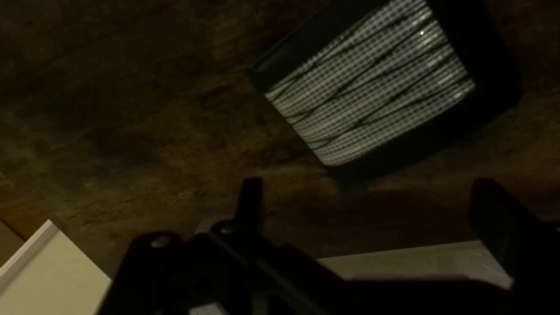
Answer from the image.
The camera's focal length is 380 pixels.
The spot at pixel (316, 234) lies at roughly 30.1 cm from the camera.
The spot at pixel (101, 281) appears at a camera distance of 54.6 cm.
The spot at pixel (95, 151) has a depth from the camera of 30.9 cm.
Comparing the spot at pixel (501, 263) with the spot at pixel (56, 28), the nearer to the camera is the spot at pixel (501, 263).
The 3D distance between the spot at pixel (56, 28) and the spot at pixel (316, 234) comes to 22.7 cm.
